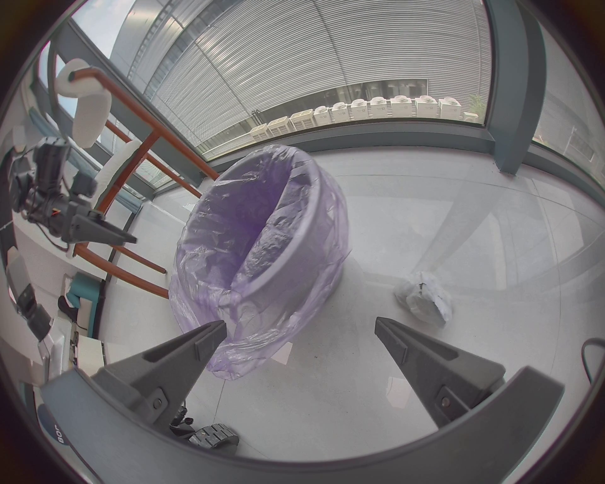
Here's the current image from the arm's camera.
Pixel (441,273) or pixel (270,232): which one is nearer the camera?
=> Pixel (270,232).
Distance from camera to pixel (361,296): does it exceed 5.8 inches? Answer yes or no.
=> Yes.
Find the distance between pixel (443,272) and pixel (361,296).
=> 6.8 inches.
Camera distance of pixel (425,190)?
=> 13.2 inches.
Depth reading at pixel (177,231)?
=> 30.7 inches.
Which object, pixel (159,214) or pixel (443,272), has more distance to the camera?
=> Pixel (159,214).
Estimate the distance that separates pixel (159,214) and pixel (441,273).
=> 68.8 inches.
